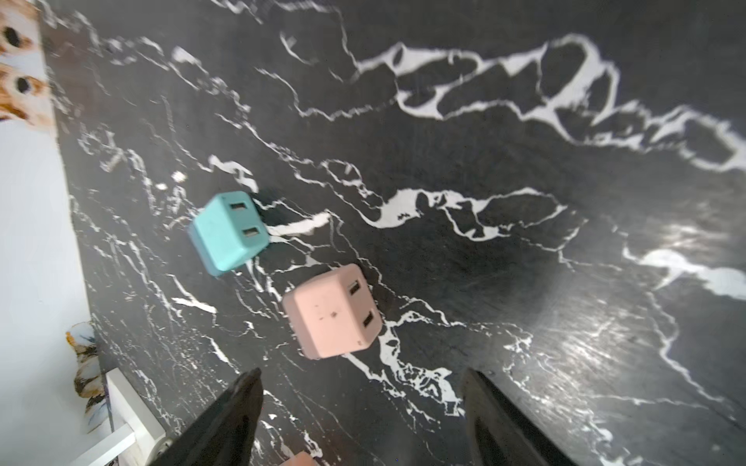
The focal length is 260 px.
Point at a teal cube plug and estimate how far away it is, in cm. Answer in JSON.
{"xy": [229, 235], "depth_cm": 16.9}
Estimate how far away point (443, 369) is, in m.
0.145
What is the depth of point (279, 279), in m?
0.195
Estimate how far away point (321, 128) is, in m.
0.147
